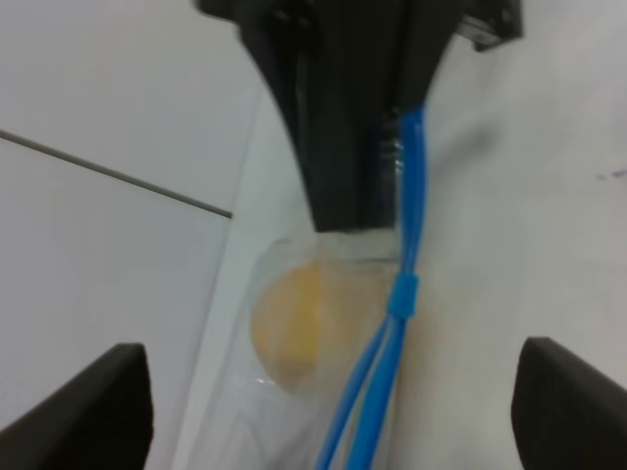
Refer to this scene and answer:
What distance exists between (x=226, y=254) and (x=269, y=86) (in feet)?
1.297

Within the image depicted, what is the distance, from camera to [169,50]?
1.858 feet

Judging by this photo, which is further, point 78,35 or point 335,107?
point 78,35

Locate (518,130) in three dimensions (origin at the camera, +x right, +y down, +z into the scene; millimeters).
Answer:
(102, -50, 296)

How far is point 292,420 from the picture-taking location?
0.383 m

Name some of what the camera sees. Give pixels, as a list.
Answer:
- slider [403, 295]

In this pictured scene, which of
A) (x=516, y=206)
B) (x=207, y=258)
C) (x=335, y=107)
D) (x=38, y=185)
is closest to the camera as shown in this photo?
(x=335, y=107)

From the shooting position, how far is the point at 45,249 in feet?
1.587

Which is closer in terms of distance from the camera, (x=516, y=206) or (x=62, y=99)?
(x=516, y=206)

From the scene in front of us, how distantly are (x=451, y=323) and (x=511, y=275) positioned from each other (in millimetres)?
41

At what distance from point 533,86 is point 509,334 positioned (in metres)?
0.123

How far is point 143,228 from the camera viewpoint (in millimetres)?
530

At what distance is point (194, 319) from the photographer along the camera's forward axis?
21.24 inches

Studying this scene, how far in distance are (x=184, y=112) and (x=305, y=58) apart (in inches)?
16.32

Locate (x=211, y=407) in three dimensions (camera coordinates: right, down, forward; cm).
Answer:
(-8.2, 14.3, 48.8)

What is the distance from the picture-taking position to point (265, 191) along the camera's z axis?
529 mm

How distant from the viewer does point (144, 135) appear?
541mm

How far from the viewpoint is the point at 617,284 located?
22.9cm
